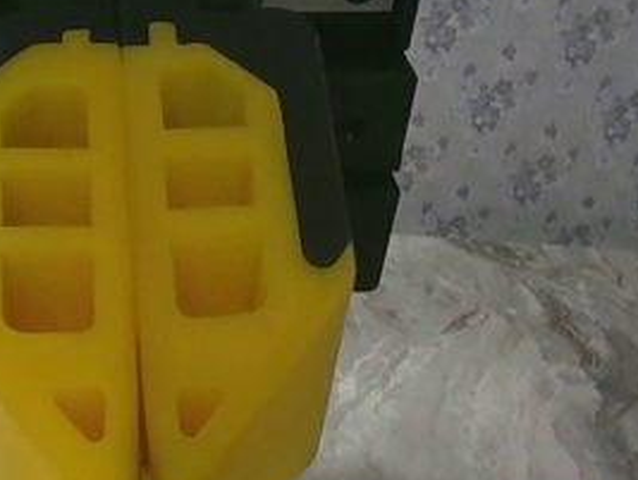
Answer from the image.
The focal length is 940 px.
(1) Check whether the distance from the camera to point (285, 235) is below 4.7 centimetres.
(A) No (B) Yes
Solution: A
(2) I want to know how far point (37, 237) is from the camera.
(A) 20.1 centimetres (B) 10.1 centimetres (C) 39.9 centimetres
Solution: B
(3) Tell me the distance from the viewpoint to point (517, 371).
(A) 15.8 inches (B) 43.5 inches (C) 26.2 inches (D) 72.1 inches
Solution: C
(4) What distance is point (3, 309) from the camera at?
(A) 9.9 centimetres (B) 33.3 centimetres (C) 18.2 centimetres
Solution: A
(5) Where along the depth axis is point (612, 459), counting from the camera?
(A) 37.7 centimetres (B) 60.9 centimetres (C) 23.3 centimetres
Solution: B
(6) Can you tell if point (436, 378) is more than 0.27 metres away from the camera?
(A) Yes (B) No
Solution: A
